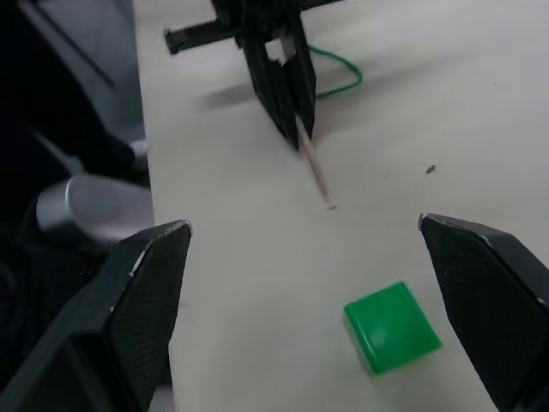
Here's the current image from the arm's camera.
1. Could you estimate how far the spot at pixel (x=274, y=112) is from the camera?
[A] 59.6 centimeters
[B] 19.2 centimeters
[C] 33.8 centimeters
B
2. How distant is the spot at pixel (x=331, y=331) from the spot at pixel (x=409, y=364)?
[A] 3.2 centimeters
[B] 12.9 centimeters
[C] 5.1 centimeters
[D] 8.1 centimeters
A
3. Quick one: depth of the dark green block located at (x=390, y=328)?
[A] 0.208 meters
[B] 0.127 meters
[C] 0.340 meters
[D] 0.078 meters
B
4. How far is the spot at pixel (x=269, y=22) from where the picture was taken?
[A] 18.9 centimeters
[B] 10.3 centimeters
A
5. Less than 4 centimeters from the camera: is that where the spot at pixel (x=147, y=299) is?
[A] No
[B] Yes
A
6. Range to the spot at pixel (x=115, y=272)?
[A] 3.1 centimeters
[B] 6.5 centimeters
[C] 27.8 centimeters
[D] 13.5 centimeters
B
